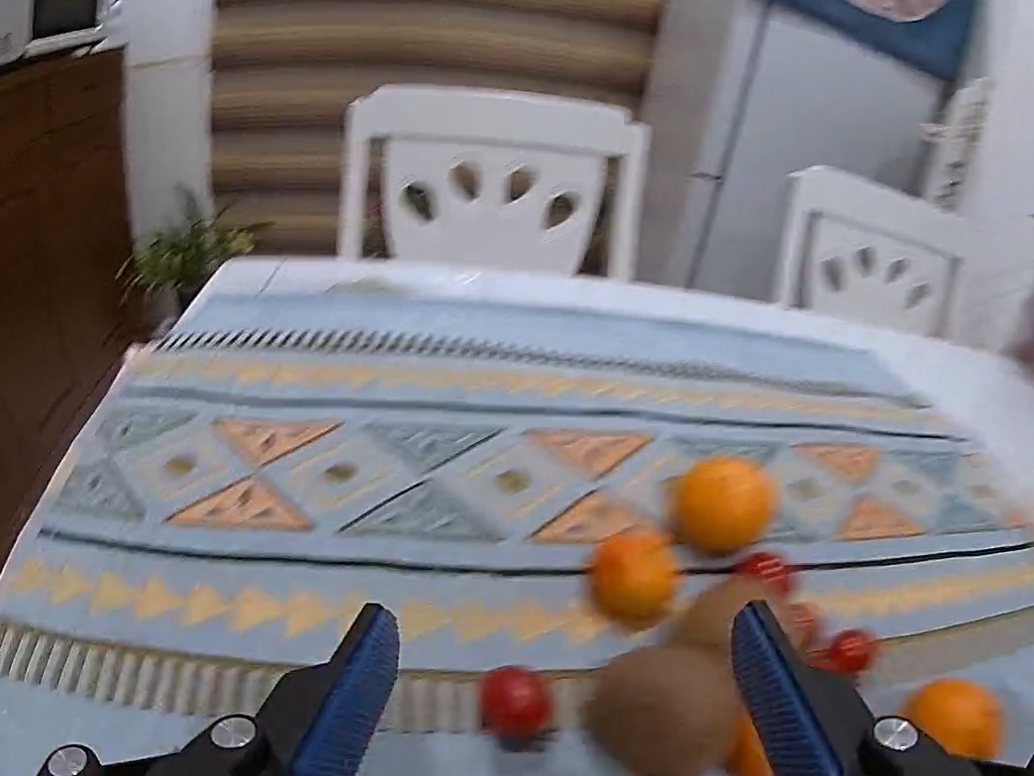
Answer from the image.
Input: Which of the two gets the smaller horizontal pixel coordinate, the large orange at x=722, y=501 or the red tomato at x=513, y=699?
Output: the red tomato
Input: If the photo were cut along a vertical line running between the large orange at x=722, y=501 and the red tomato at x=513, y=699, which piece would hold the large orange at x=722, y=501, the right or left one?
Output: right
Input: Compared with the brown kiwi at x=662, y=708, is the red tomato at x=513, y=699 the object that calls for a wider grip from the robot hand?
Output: no
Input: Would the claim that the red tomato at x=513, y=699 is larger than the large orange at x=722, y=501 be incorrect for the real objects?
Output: yes
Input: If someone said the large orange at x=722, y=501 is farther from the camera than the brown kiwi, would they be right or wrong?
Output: right
